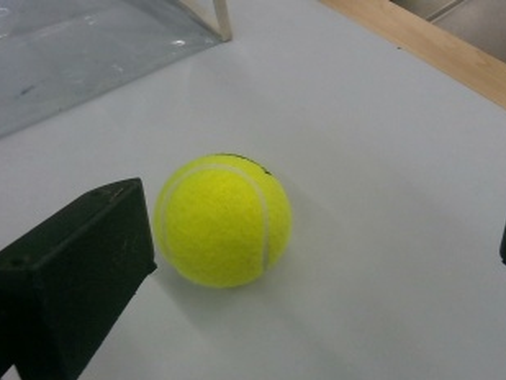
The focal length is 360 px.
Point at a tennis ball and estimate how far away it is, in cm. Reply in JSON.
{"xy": [223, 210], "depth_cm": 15.2}
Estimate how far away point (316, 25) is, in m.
0.338
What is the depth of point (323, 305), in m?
0.196
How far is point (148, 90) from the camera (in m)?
0.272
